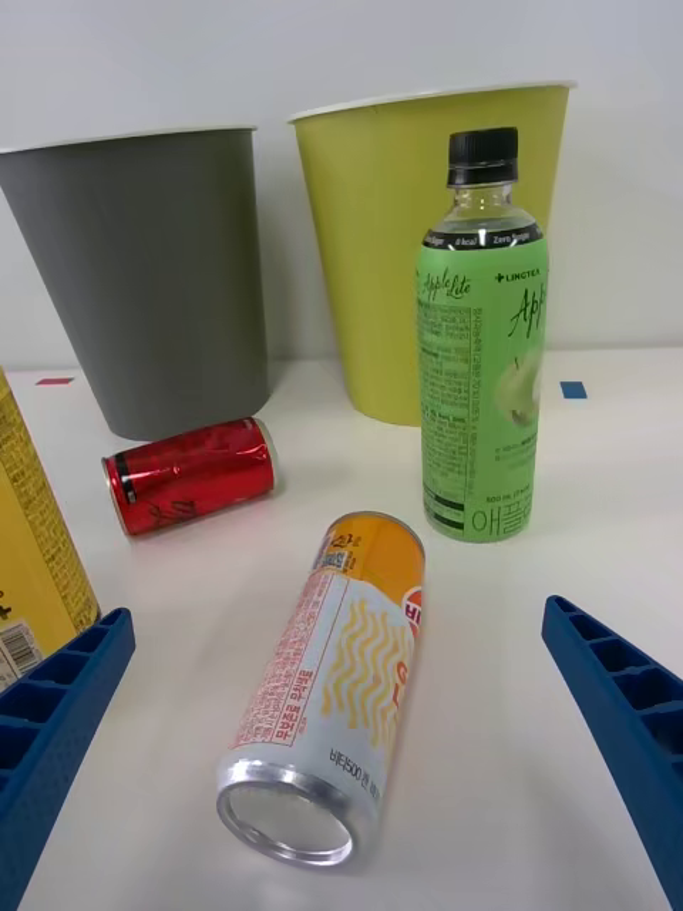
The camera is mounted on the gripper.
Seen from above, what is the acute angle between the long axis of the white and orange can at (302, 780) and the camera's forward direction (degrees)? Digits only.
19
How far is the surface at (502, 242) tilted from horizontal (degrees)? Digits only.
59
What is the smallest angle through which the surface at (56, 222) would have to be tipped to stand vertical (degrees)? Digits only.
8
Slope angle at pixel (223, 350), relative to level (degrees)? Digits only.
84
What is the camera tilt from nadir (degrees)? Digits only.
61
